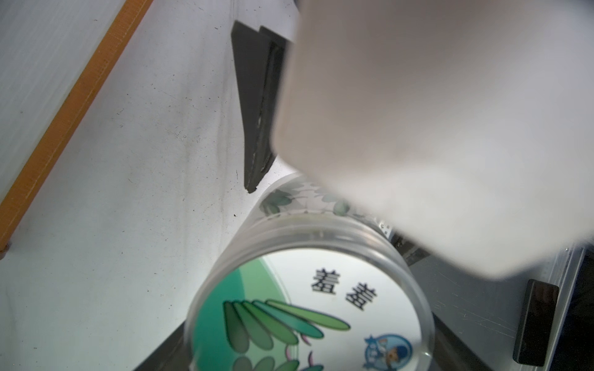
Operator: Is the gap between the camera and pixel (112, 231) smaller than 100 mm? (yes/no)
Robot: No
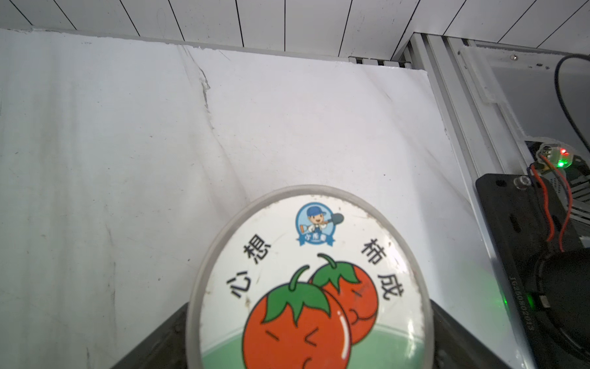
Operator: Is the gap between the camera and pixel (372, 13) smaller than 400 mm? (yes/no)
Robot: Yes
